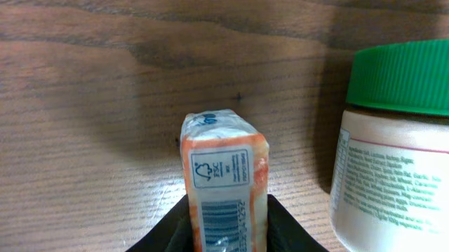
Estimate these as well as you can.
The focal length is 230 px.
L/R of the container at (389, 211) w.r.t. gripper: right
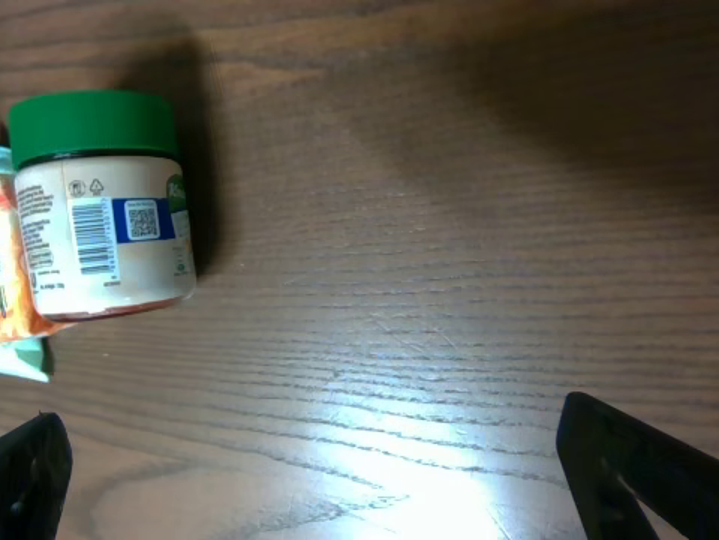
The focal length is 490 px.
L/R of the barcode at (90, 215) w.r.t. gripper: left
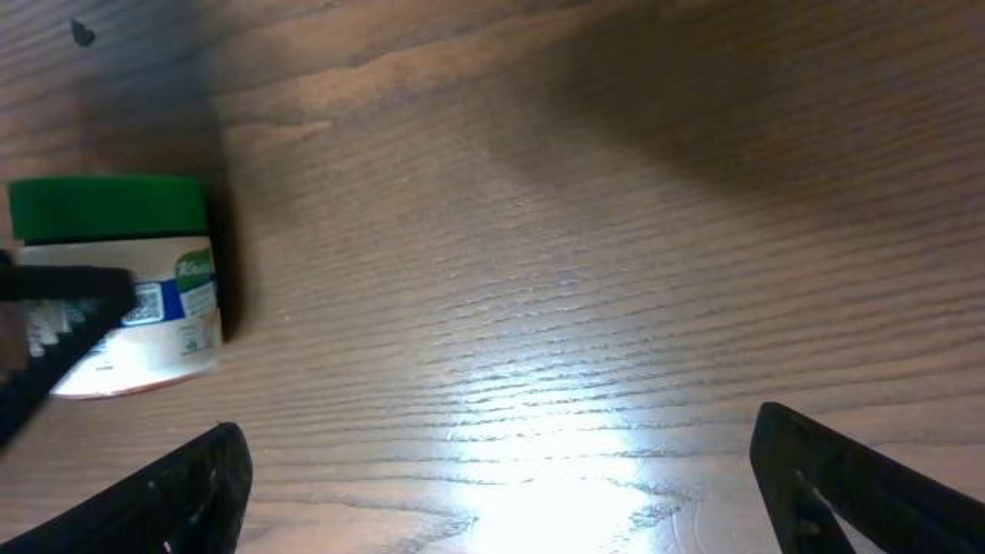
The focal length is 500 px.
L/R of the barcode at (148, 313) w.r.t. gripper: left
